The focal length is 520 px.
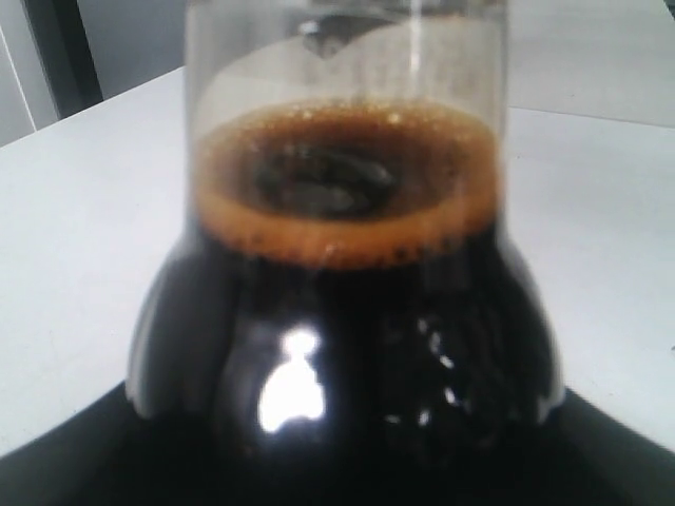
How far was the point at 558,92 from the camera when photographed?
64.7 cm

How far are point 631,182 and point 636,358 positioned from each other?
0.712 ft

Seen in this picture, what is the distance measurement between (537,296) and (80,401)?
271 millimetres

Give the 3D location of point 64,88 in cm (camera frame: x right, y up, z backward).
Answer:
(-55.1, 28.8, -106.8)

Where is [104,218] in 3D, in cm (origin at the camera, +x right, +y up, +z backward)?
(-18.6, 0.9, -42.2)

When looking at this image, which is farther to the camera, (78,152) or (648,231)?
(78,152)

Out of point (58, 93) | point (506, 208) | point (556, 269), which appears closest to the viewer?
point (556, 269)

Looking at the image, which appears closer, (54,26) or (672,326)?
(672,326)

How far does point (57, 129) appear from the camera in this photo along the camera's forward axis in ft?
1.871

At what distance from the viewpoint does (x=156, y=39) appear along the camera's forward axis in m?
1.193

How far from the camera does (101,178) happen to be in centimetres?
47.9

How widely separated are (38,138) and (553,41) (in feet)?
2.510

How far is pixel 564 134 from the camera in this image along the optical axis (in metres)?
0.534

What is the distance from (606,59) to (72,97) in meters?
0.996

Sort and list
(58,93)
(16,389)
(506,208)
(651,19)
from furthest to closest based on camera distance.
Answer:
(58,93)
(651,19)
(506,208)
(16,389)

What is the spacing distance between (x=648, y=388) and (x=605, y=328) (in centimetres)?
4.5

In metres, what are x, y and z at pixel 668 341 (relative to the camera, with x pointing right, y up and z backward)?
(0.183, -0.062, -0.290)

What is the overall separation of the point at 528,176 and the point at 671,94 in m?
0.290

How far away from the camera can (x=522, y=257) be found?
366 mm

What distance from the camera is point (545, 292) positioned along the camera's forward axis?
331mm

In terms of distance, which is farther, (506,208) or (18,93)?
(18,93)

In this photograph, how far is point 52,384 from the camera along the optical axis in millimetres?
281

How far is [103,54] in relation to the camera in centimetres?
107.7
